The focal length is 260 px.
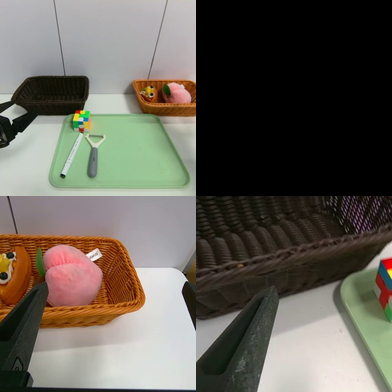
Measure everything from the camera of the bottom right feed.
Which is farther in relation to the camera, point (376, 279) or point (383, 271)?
point (376, 279)

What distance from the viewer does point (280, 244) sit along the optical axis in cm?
38.3

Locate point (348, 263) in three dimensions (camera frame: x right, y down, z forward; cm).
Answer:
(6.5, -3.7, 30.2)

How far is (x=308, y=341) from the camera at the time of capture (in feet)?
0.967

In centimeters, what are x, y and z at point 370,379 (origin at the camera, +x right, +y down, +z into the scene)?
(7.9, 9.0, 25.8)

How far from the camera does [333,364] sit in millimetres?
273

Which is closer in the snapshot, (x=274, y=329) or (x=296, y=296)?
(x=274, y=329)

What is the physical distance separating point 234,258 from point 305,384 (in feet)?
0.646

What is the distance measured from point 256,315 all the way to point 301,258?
0.147 meters

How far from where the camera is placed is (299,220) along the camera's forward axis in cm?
41.3

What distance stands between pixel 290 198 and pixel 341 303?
18.2 cm

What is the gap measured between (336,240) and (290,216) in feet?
0.592

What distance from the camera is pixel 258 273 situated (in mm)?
240

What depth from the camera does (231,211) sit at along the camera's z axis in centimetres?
38.8

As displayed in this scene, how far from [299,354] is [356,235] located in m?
0.141

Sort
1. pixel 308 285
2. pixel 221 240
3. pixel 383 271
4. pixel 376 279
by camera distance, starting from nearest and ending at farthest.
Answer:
pixel 383 271
pixel 376 279
pixel 308 285
pixel 221 240

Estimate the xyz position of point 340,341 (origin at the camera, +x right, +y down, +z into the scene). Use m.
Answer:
(0.053, 0.054, 0.290)

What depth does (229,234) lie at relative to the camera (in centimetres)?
40.4

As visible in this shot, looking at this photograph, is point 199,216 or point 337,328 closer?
point 337,328

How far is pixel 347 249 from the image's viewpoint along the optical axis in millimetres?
250

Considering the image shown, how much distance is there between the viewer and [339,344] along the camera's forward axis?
0.287m

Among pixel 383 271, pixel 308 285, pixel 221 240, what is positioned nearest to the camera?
pixel 383 271

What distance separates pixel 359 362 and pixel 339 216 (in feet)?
0.775
